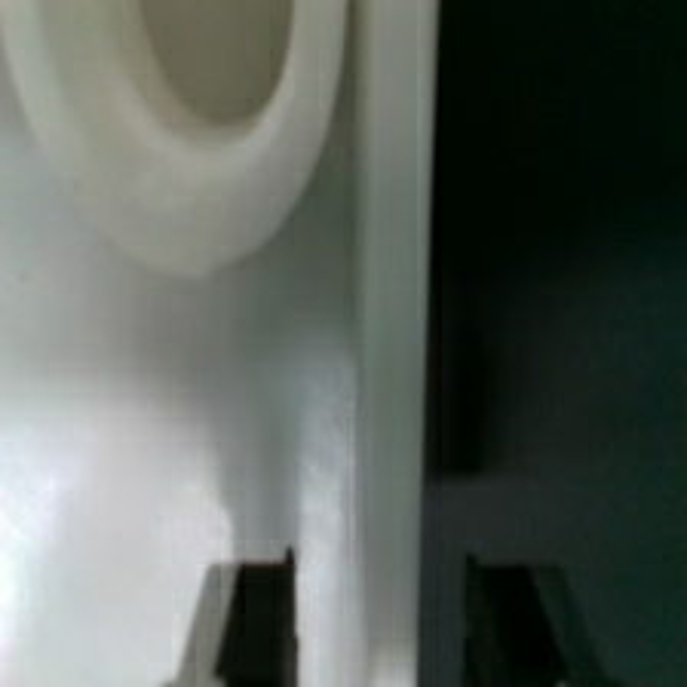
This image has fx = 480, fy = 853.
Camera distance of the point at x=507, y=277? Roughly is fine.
Maybe 9 centimeters.
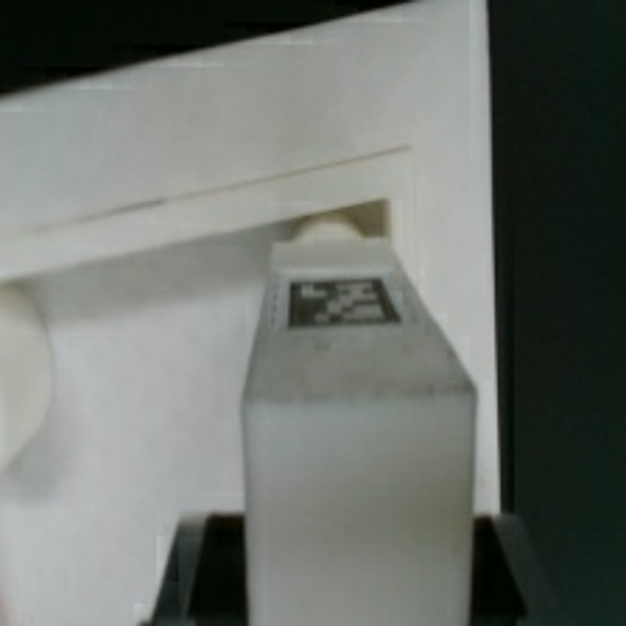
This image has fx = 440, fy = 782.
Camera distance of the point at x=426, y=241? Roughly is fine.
Maybe 12 centimeters.
